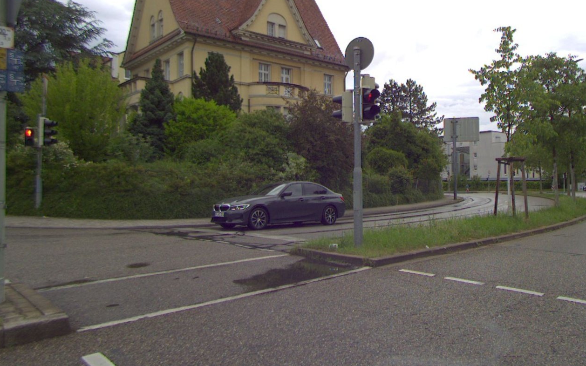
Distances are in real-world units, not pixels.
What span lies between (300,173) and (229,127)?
13.5 ft

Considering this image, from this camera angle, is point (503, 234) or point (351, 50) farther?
point (503, 234)

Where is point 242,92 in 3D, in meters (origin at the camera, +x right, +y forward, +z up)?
(-3.44, 31.80, 6.01)

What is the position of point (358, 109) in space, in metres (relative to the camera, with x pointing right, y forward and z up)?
(1.15, 7.86, 1.23)

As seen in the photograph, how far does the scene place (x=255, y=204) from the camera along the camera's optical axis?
1346 centimetres

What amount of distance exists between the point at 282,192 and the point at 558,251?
26.8ft

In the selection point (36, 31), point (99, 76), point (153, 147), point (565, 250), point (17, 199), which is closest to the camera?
point (565, 250)

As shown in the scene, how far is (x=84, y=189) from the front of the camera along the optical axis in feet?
52.1

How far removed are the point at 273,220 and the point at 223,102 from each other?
12820 mm

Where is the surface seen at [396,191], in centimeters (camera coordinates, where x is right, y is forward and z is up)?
(660, 2884, -55)

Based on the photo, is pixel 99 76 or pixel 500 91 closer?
pixel 500 91

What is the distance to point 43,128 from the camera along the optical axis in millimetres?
15219

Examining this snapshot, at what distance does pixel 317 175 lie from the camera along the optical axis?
24.0m

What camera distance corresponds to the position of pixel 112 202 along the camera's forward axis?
15.9m

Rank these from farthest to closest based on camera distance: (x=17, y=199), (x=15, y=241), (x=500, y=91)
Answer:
(x=17, y=199)
(x=500, y=91)
(x=15, y=241)

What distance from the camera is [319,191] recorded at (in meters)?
15.1

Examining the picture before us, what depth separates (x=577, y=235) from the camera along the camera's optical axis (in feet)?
32.0

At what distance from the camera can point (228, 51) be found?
102 feet

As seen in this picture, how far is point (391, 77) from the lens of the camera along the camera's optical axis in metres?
68.6

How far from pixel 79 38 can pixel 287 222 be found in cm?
2569

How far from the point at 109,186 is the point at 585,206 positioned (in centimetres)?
1849

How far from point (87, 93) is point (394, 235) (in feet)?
54.6

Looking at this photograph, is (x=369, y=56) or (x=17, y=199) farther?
(x=17, y=199)
